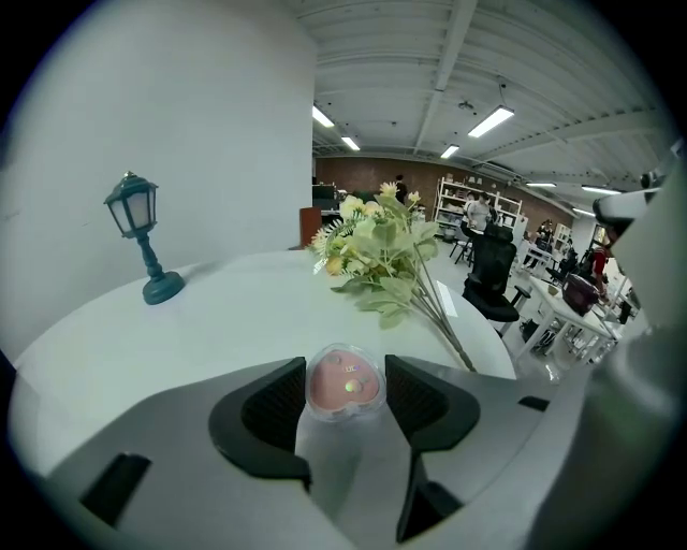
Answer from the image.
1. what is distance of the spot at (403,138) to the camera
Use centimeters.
~342.6 centimeters
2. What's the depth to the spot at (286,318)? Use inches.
~6.8 inches
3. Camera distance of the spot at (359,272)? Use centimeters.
~21.4 centimeters
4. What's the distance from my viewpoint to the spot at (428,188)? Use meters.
~4.689 meters
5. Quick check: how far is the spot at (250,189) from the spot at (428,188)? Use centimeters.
~571.9 centimeters
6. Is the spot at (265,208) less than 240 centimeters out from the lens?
Yes
